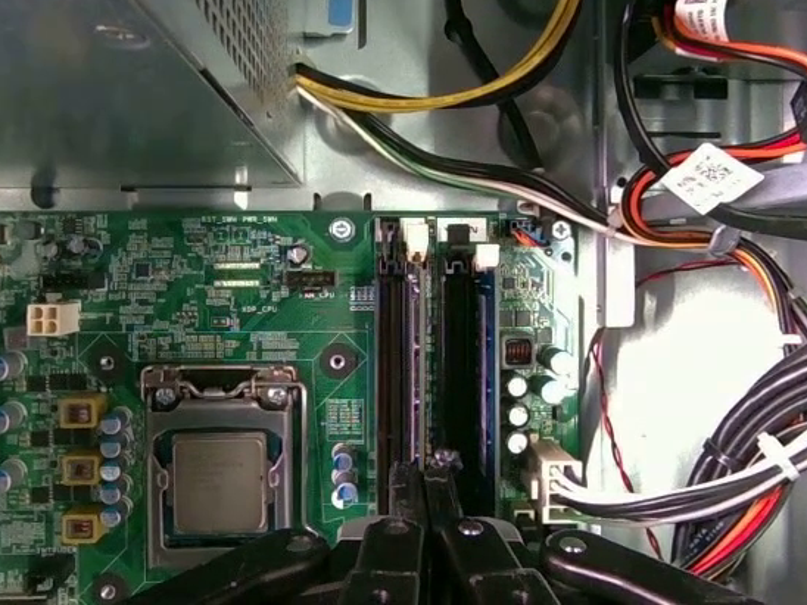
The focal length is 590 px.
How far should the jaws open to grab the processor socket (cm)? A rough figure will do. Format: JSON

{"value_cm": 3}

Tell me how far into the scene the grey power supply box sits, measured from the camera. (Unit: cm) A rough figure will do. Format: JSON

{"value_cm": 8}

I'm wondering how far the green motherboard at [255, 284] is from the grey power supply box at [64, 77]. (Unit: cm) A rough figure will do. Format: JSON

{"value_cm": 12}

